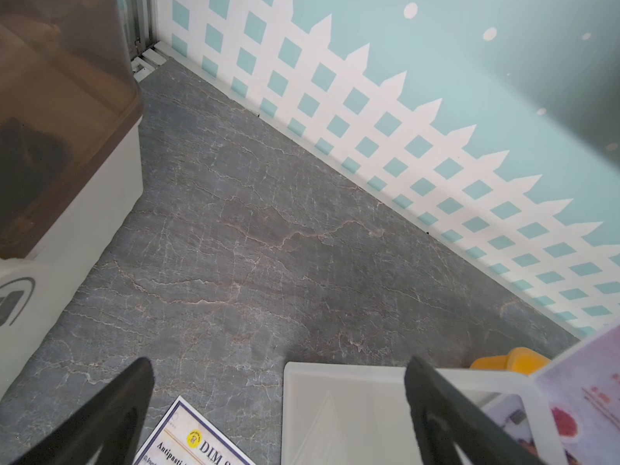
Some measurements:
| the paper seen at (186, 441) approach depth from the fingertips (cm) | 6.8 |
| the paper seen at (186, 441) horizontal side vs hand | left |
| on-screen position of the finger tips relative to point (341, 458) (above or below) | above |
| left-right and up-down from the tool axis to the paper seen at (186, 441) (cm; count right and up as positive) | (-8.4, -18.8) |
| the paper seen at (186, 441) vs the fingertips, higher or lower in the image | lower |
